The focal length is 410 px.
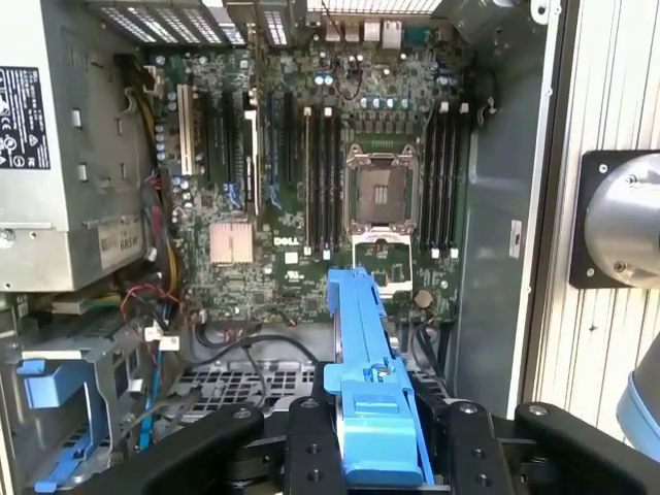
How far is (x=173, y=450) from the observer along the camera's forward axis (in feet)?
0.310

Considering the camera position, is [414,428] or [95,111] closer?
[414,428]

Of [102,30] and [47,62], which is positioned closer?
[47,62]

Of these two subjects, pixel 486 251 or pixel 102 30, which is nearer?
pixel 102 30

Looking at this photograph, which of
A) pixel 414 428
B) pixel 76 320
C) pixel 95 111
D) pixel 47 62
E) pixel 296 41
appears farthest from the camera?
pixel 296 41

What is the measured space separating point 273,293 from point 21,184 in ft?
0.822

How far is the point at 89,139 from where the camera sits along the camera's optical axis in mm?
309

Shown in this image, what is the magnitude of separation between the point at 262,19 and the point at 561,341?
0.499 m

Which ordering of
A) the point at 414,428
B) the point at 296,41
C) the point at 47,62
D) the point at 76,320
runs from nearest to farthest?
the point at 414,428
the point at 47,62
the point at 76,320
the point at 296,41

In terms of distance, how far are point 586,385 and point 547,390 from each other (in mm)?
53

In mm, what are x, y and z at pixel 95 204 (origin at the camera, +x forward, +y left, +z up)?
(319, 184, 38)

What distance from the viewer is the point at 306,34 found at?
1.287ft

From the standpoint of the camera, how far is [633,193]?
428 millimetres

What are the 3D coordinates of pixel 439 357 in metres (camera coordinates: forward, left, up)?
(0.499, -0.135, -0.127)

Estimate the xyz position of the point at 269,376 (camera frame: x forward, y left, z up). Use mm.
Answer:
(471, 69, -143)

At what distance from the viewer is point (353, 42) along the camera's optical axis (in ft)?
1.298

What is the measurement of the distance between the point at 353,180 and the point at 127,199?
0.720 ft

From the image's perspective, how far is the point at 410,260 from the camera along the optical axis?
0.425 m

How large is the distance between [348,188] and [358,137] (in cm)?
5.3

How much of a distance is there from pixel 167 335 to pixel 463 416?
369mm

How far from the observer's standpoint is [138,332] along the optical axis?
0.393m

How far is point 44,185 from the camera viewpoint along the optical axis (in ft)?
0.912

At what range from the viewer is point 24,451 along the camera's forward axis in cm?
33.8
